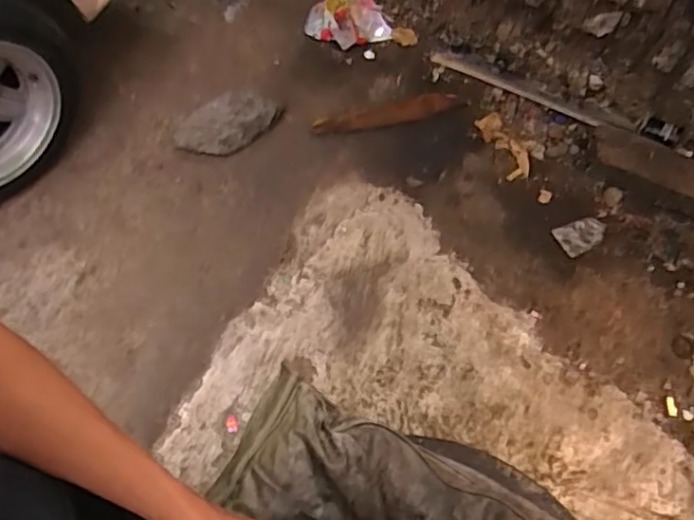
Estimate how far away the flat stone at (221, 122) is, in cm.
159.5
